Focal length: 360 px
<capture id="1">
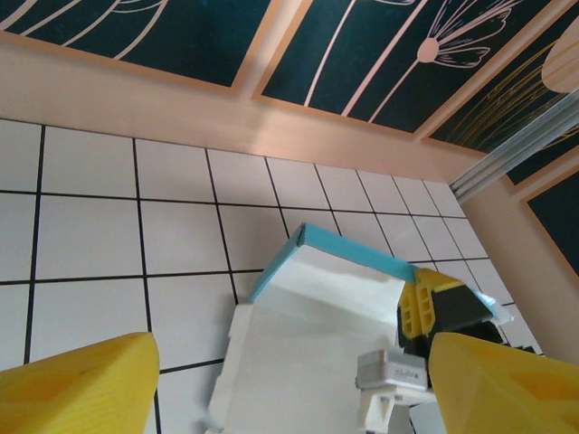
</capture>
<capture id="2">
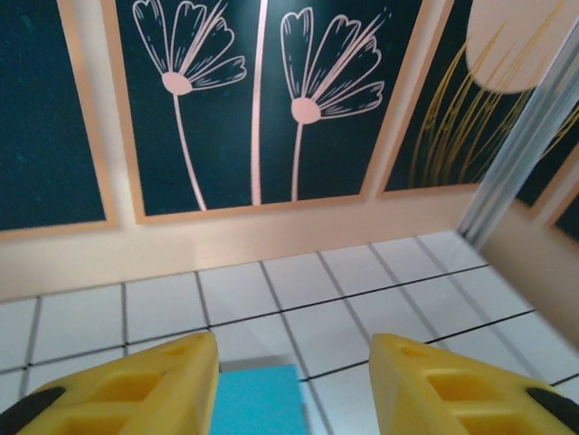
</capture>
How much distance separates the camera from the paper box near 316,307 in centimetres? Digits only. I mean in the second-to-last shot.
45.4
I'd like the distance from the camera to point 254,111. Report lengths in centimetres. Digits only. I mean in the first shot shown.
49.2
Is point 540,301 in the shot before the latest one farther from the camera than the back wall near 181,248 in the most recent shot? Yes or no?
Yes
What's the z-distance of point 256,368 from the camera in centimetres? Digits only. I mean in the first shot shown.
38.9
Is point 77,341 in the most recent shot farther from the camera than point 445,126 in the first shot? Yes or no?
No
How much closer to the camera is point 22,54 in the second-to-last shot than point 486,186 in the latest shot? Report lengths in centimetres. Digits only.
28.7
